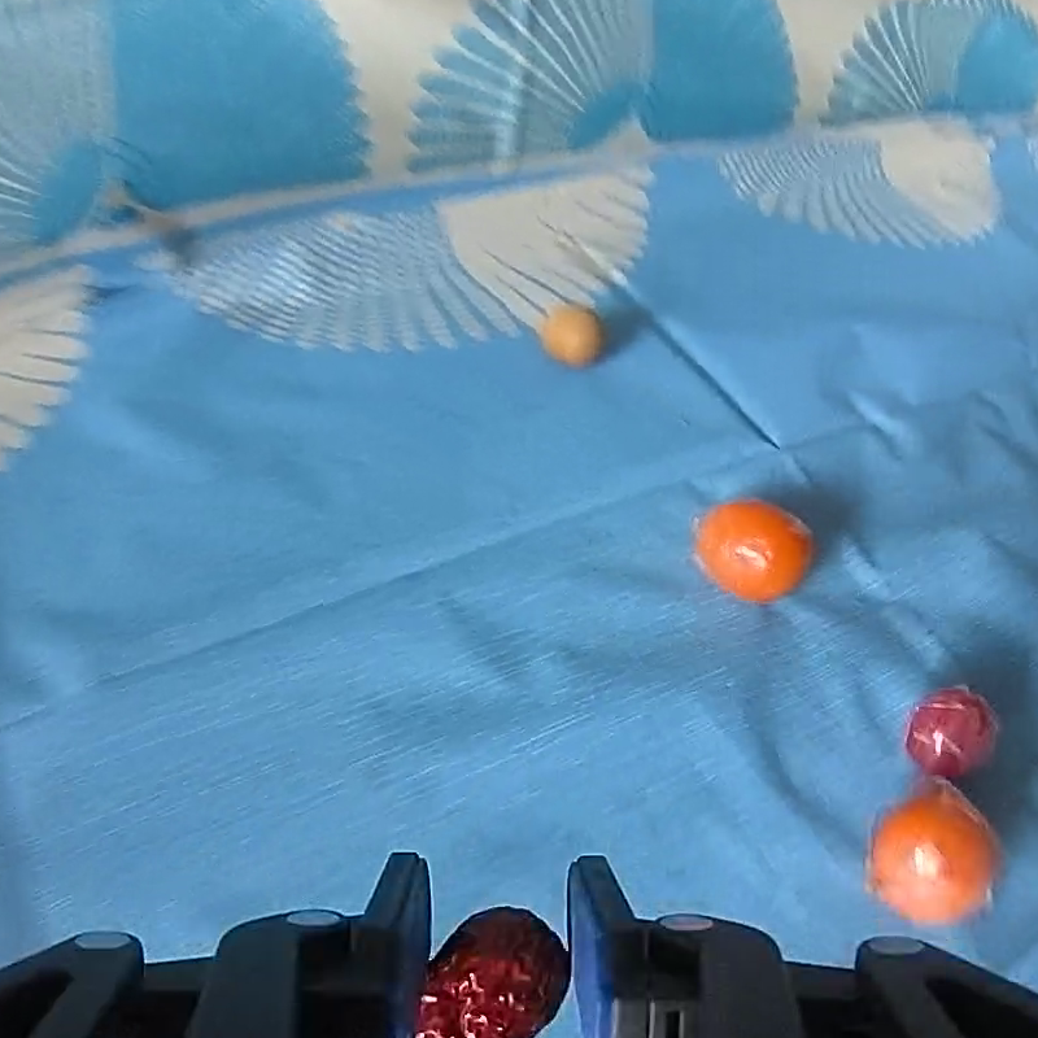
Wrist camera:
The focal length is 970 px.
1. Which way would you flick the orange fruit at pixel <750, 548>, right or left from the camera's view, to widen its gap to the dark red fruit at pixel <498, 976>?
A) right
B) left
A
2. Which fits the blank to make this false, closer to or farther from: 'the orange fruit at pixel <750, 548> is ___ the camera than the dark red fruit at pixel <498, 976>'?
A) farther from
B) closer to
B
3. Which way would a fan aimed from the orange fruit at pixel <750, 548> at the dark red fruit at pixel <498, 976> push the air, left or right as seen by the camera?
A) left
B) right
A
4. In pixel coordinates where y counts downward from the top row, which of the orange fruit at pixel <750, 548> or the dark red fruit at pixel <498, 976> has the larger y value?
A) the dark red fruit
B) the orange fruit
A
